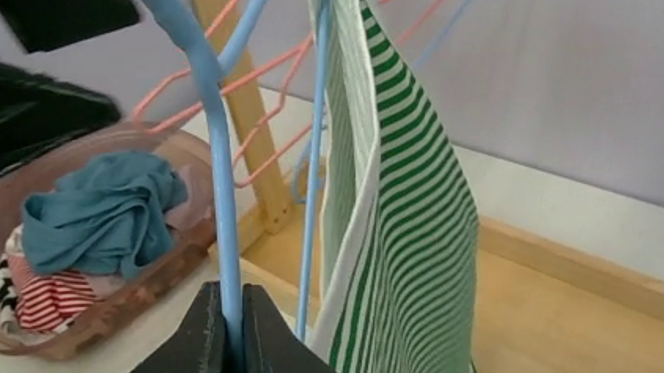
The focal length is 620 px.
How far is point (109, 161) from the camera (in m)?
0.895
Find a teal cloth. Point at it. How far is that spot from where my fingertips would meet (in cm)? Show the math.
Where the fingertips would meet: pixel (234, 290), depth ≈ 14.9 cm
Teal cloth: pixel (101, 222), depth ≈ 83.0 cm
Forward = object depth - fingertip depth = 83.0 - 14.9 = 68.1 cm
Right of the fingertips ≈ -18.8 cm
Down from the fingertips ≈ -0.2 cm
Straight-line distance = √(forward² + right² + down²) = √(68.1² + (-18.8)² + (-0.2)²) = 70.6 cm
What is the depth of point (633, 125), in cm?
76.6
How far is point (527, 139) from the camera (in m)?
0.885
